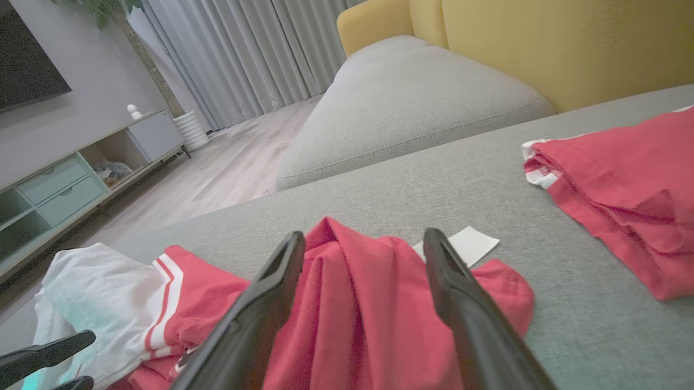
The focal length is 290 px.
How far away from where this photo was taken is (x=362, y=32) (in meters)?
2.56

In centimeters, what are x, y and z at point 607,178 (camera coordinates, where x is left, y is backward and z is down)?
(-16.1, -17.3, -1.0)

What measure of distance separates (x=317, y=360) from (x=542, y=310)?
117 mm

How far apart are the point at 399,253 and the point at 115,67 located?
11.767 feet

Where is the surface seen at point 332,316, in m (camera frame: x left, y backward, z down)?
(0.006, -0.111, 0.047)

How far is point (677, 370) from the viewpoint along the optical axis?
101 mm

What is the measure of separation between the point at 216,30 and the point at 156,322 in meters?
3.92

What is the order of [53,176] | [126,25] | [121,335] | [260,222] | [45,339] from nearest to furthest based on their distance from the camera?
[121,335], [45,339], [260,222], [53,176], [126,25]

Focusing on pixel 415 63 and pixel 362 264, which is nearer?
pixel 362 264

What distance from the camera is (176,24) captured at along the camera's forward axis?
11.044ft

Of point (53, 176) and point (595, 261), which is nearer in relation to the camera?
point (595, 261)

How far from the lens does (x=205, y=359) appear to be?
61 mm

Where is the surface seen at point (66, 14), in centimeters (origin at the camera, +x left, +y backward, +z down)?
(229.1, -246.6, -148.0)

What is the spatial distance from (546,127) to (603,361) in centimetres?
27.5

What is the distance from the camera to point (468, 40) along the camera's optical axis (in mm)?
1025

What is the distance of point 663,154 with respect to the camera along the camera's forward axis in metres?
0.16

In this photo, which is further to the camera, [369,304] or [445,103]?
[445,103]

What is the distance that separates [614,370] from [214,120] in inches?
167.93

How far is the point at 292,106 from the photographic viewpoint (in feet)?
11.36

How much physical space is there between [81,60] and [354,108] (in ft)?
9.76

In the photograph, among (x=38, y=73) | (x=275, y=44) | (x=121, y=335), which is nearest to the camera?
(x=121, y=335)

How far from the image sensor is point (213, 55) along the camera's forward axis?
350.1 centimetres

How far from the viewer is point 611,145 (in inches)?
7.27
